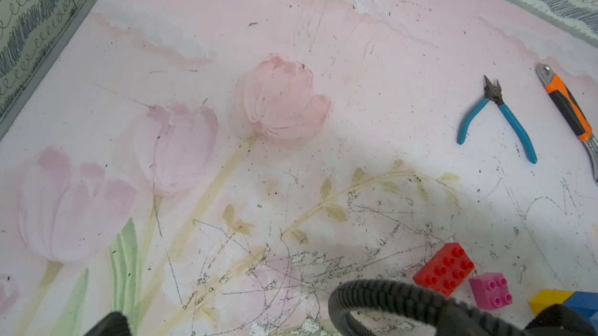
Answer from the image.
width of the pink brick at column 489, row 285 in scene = 3.8 cm
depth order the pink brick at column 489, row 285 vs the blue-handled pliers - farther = the blue-handled pliers
